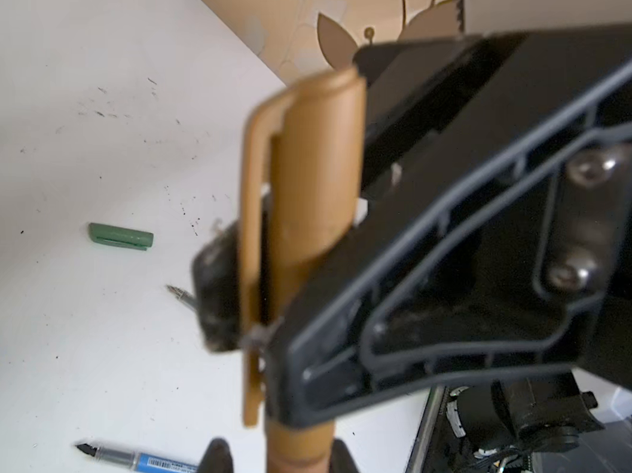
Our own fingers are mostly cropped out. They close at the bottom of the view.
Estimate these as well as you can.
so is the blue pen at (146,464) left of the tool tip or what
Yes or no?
Yes.
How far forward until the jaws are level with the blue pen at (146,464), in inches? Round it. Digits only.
5
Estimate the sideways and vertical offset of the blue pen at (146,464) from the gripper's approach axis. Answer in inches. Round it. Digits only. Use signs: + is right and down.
-4, 7
